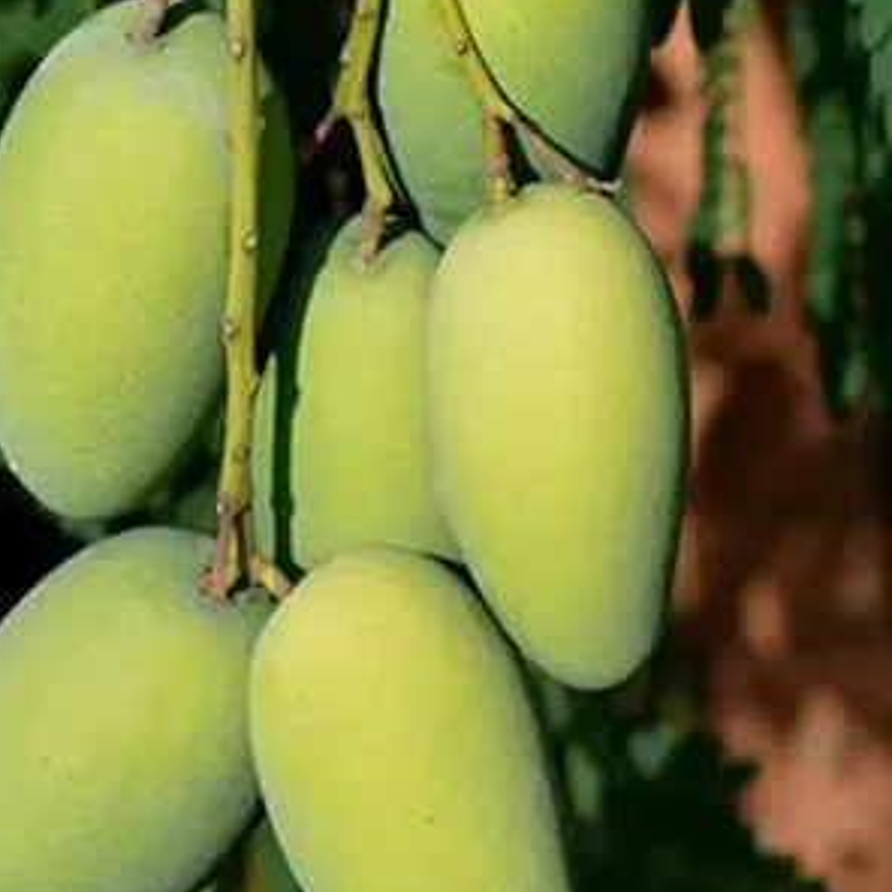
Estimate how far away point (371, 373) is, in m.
0.48
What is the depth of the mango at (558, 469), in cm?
44.8
